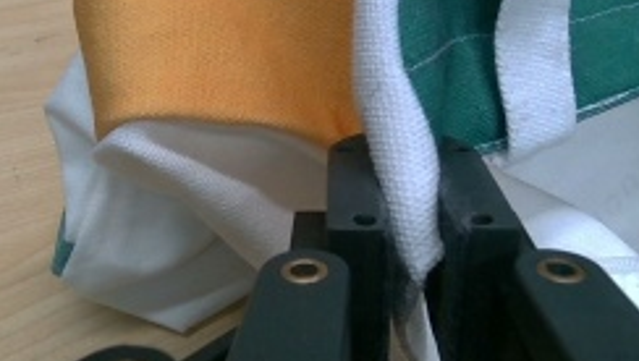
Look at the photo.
Locate the bag and estimate the distance from the camera (metres).
x=216, y=32, 0.125 m

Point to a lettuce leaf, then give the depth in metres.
Not in the image.

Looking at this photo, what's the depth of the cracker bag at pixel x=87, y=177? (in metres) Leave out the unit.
Not in view.

